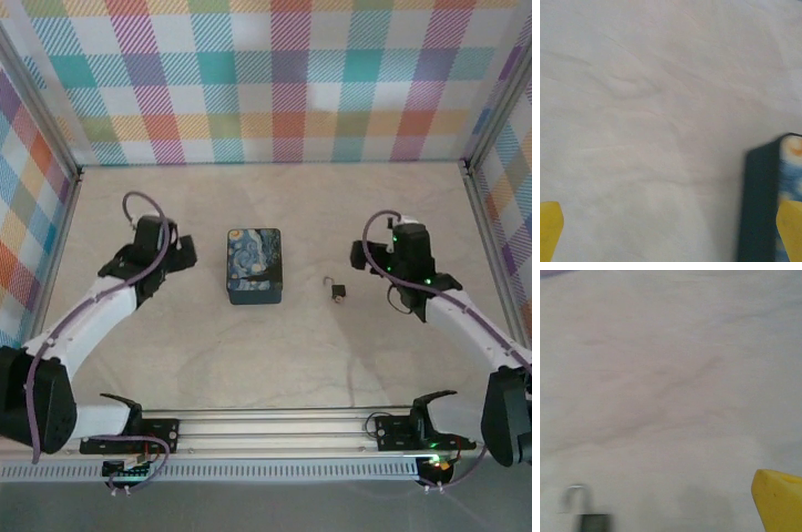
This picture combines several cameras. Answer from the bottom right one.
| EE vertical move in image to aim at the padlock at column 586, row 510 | Down |
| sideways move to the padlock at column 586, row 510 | Left by 2 inches |
